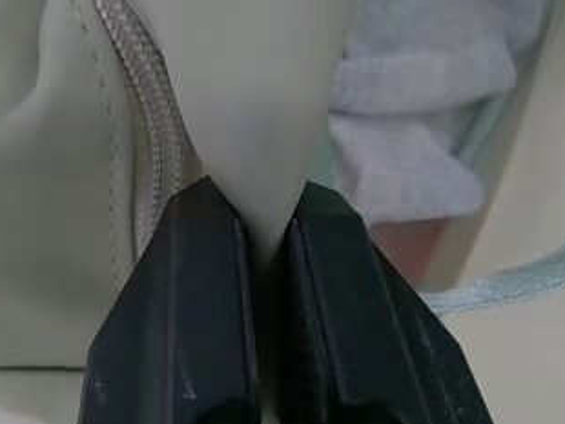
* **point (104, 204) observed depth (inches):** 4.1
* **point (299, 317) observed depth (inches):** 2.7
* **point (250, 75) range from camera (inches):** 3.0
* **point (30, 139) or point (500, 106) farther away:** point (500, 106)
